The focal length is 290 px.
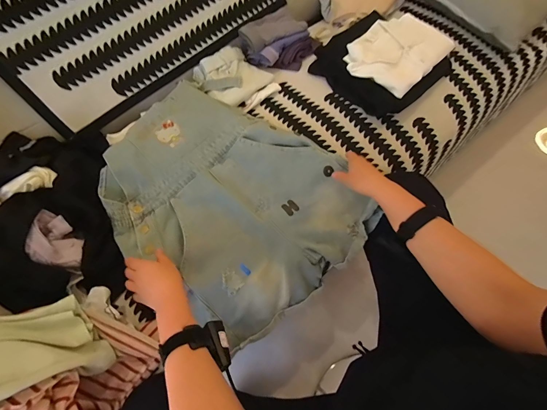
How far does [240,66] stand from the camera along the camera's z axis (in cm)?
77.1

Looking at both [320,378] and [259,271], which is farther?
[320,378]

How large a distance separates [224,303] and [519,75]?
1.00 metres

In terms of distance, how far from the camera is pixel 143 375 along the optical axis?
513 millimetres

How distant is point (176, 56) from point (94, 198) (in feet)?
1.37

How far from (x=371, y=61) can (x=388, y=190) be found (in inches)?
15.43

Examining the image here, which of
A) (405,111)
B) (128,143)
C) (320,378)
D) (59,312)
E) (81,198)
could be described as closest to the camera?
(59,312)

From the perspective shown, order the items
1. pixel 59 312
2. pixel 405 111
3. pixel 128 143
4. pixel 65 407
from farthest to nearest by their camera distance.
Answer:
pixel 405 111 → pixel 128 143 → pixel 59 312 → pixel 65 407

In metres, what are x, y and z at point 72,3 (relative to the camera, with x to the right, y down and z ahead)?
(-0.412, -0.413, 0.594)

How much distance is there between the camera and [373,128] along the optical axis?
694mm

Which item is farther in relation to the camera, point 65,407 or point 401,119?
point 401,119

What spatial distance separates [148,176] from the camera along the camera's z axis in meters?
0.60

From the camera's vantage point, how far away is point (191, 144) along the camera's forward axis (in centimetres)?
62.5

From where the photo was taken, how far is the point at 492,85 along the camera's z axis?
778 millimetres

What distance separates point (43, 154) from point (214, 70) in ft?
1.41

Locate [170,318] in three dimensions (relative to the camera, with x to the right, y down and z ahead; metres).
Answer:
(-0.147, 0.161, 0.414)

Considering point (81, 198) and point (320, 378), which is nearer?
point (81, 198)

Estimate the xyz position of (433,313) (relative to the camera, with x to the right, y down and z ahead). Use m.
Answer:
(0.235, 0.159, 0.426)

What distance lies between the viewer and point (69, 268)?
20.46 inches

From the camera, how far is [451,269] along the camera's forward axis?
1.321 feet

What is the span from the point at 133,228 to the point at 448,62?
86.2 centimetres

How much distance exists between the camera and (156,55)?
2.339 feet

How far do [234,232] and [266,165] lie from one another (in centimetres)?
15.8
